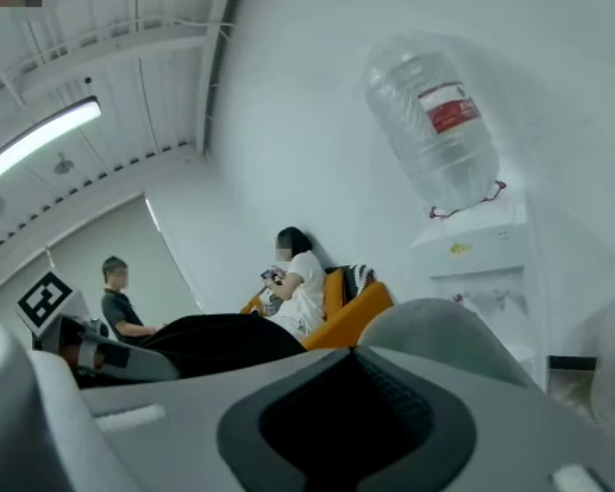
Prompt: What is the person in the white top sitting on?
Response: The person in the white top is sitting on an orange seat that looks like a sofa or armchair.

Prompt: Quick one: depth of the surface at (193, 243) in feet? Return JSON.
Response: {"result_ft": 9.1}

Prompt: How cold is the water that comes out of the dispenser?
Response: I can't tell the water's temperature from a photo.

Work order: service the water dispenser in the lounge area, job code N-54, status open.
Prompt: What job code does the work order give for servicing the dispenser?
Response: The work order gives the job code N-54.

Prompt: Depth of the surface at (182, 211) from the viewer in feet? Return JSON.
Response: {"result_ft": 9.1}

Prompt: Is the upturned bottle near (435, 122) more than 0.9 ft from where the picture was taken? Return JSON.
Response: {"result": true}

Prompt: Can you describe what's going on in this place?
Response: This is a white-walled room with a bright ceiling light, seen from a low, tilted angle with grey and black equipment in the foreground. One person in a white top sits on orange seating looking at a handheld device, while another in a dark shirt is further back on the left. A white water dispenser with a big clear bottle is on the right.

